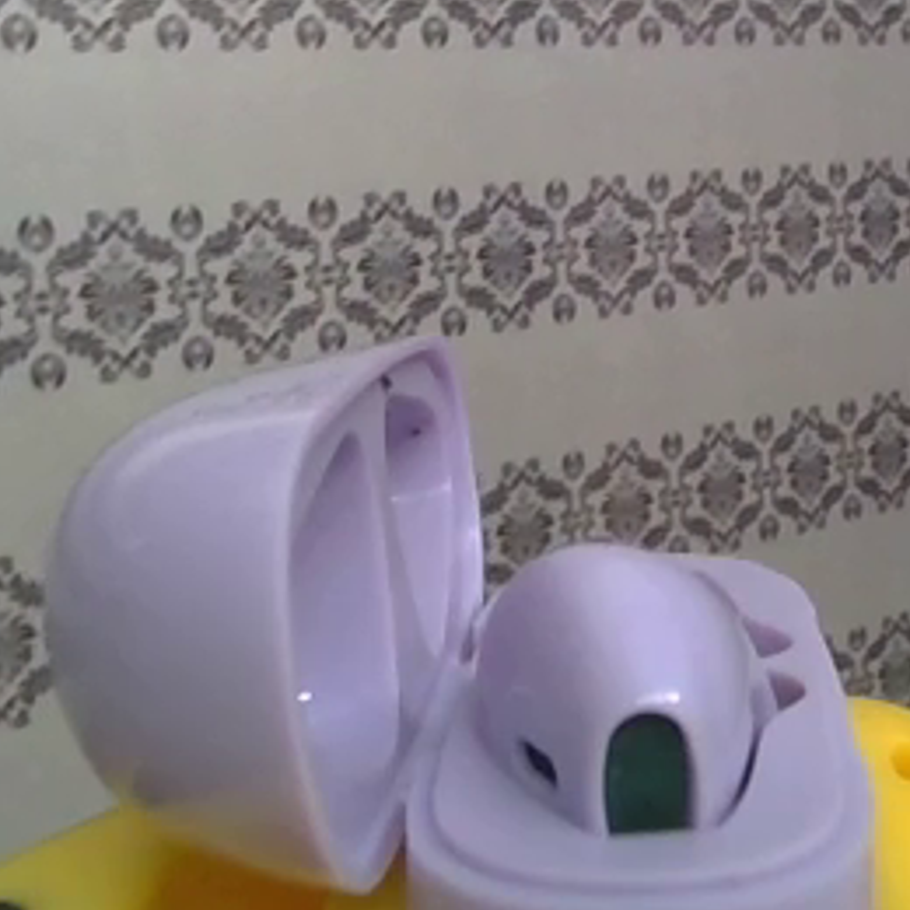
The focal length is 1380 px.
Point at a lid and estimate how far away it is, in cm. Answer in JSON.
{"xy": [264, 621], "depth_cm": 5.8}
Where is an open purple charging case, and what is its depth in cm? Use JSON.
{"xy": [628, 866], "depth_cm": 5.5}
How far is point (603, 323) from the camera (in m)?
0.69
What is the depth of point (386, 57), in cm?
62.6
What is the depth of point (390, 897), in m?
0.07
